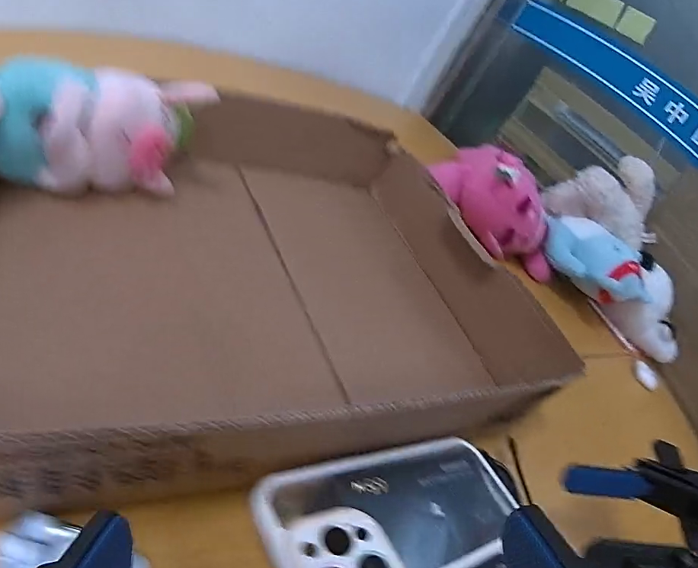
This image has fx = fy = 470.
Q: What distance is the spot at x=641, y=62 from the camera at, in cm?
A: about 76.6 centimetres
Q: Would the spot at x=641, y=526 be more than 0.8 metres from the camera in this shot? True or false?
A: false
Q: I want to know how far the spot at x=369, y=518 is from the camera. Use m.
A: about 0.195 metres
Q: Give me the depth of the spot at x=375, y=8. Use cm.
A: about 92.3 centimetres
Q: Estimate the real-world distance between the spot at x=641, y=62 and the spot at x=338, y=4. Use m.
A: about 0.639 metres
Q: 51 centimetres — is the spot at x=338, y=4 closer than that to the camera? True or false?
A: false
